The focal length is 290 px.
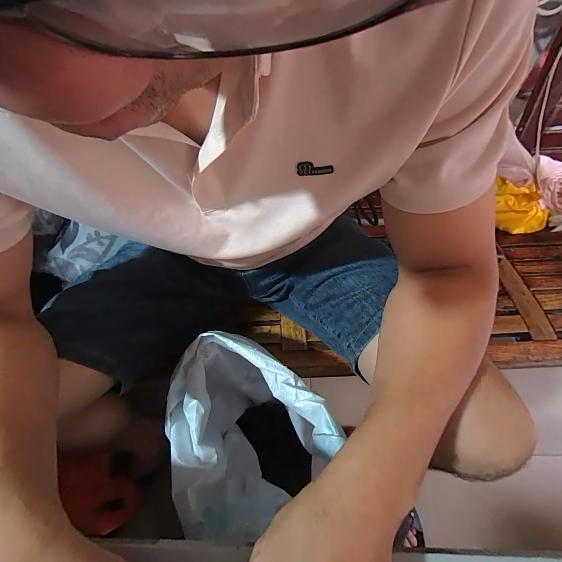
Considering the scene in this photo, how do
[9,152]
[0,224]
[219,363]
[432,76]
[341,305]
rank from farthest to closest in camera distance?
[219,363], [341,305], [0,224], [9,152], [432,76]

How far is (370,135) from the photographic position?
8.10 inches

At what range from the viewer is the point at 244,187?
0.261 meters

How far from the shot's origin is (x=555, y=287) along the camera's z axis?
0.588 m

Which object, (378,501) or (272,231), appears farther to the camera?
(272,231)

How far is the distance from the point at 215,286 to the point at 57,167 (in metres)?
0.295

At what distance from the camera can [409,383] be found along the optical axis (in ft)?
0.725

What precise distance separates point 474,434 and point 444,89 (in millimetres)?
278

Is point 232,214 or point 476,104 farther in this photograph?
point 232,214

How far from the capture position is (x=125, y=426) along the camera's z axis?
0.496 metres

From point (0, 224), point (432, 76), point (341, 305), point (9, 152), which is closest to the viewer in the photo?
point (432, 76)

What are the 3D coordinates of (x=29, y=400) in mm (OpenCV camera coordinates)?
(-211, 101, 240)

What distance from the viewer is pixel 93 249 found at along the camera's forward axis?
516 mm

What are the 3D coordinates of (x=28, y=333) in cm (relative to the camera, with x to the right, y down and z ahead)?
(-24.6, 5.1, 27.8)

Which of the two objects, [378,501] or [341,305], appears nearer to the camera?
[378,501]

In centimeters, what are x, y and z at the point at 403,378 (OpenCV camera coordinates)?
(9.7, 7.7, 22.6)

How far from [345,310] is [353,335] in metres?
0.035

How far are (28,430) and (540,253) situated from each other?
94.2 cm

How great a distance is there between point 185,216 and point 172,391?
0.302 m

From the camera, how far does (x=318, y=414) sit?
1.191ft

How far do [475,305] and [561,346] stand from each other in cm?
45.6

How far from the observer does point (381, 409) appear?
0.693ft

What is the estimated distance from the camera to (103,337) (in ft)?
1.185
